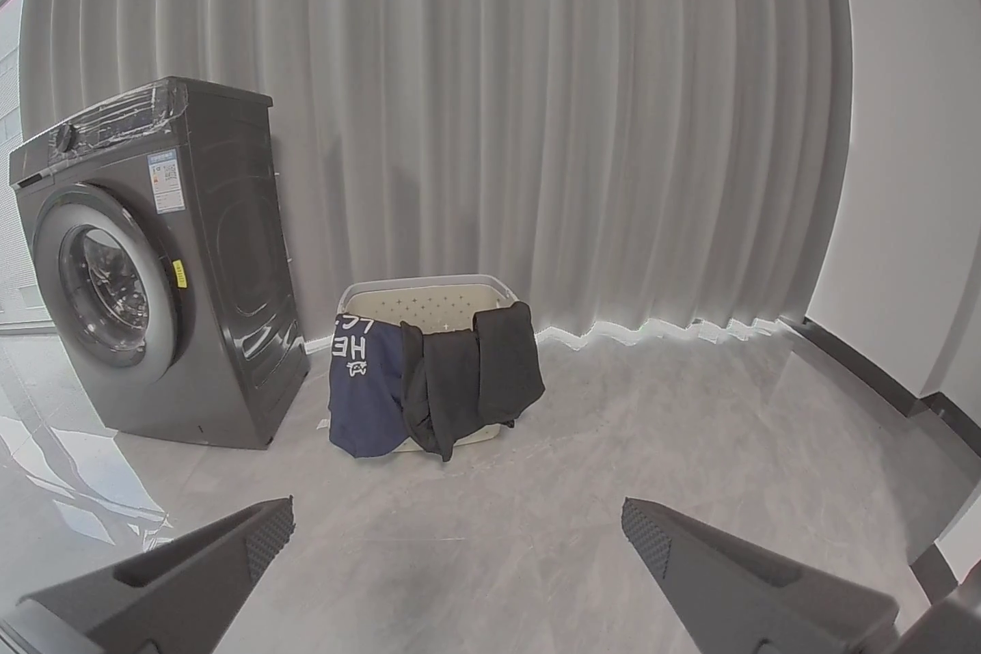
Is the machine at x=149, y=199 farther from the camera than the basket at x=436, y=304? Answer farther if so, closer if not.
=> closer
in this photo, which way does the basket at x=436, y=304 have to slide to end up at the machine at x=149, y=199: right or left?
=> left
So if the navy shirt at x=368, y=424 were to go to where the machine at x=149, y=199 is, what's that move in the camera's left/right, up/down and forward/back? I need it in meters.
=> 0.398 m to the left, 0.425 m up, 0.147 m back
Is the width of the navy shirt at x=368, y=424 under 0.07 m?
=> no
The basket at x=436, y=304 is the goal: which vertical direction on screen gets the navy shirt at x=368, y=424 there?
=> up
